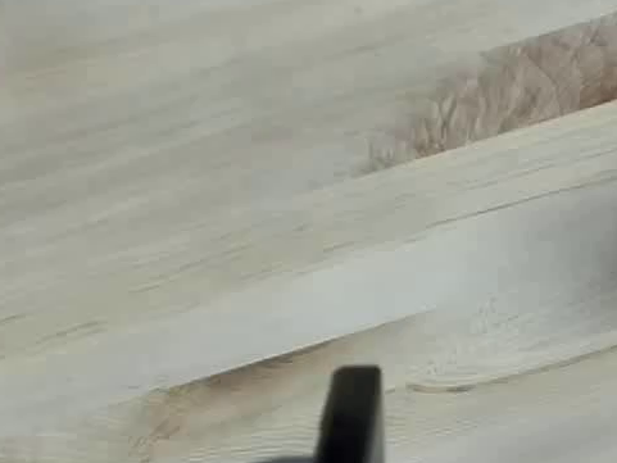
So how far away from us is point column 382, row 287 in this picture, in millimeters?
500 millimeters, roughly.
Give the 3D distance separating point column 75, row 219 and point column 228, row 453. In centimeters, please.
That's roughly 15.8 centimeters.
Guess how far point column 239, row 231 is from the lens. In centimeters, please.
It's about 48.7 centimeters away.
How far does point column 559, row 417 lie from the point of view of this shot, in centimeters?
53.5 centimeters.
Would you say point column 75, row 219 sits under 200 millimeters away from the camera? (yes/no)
no
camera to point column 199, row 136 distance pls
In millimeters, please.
About 467 millimeters from the camera.
